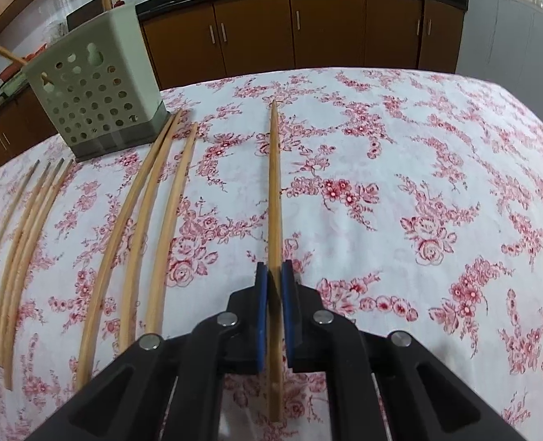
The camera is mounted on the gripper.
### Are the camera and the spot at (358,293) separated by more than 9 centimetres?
yes

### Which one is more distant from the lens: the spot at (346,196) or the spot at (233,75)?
the spot at (233,75)

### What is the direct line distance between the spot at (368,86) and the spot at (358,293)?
25.9 centimetres

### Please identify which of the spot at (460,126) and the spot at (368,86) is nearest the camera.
the spot at (460,126)

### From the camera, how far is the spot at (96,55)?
14.0 centimetres

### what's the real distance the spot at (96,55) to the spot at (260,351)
24.2 centimetres

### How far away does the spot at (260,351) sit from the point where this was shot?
6.6 centimetres

